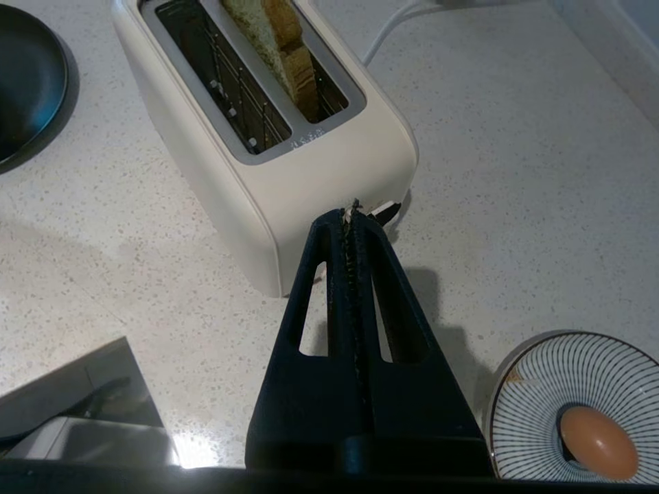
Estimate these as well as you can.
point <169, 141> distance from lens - 36 centimeters
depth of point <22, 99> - 42 centimeters
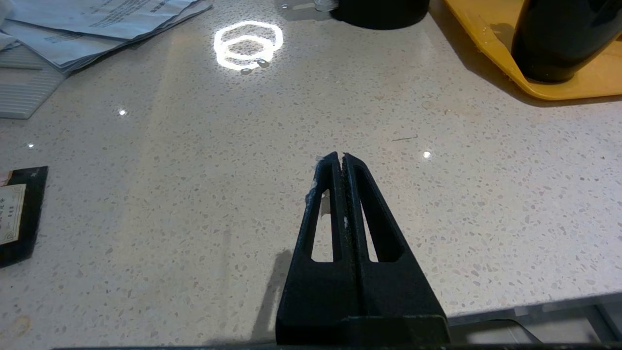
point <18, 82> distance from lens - 33 centimeters
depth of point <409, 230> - 23 centimeters
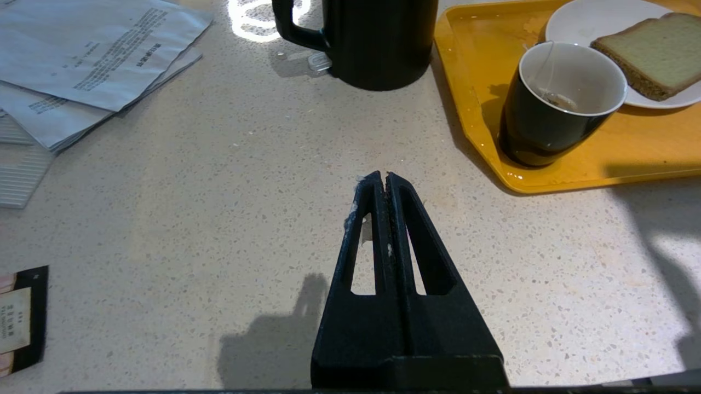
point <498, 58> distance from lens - 46 centimeters
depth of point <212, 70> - 45 centimeters
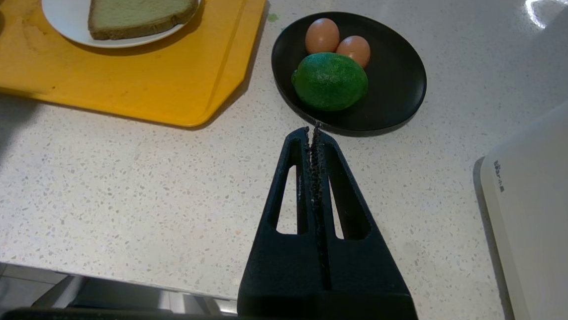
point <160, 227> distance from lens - 31 centimeters
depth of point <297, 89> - 36 centimeters
